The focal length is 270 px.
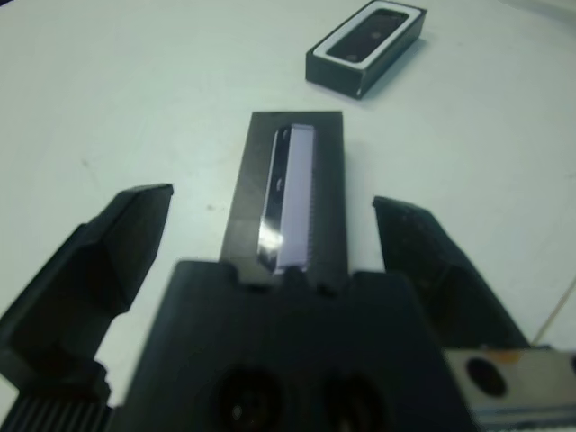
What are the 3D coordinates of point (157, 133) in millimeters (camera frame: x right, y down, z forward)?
(-86, -63, 199)

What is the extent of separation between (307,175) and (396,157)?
0.237 ft

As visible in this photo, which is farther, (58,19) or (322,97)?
(58,19)

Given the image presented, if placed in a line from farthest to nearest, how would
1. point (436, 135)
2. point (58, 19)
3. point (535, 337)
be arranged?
point (58, 19), point (436, 135), point (535, 337)

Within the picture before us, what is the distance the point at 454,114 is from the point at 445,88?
28 mm

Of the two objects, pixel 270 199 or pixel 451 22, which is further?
pixel 451 22

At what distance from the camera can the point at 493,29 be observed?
0.234 metres

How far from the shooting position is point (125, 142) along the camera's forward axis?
19.6 cm

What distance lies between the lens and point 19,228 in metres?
0.167

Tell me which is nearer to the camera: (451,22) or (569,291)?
(569,291)

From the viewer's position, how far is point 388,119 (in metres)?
0.187

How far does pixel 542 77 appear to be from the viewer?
199 millimetres

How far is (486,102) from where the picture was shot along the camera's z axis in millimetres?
189

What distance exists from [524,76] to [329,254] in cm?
22.9

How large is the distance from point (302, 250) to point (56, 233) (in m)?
0.156

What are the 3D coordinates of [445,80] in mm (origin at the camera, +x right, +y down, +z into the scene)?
(133, -105, 202)

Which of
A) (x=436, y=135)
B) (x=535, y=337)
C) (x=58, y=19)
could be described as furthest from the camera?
(x=58, y=19)

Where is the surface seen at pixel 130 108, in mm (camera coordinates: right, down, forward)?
(-113, -87, 212)

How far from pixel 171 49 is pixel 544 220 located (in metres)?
0.311

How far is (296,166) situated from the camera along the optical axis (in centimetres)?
14.2

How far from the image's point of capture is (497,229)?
0.143 m

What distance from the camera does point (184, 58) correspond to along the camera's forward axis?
0.242m

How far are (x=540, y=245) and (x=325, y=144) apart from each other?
0.126 metres
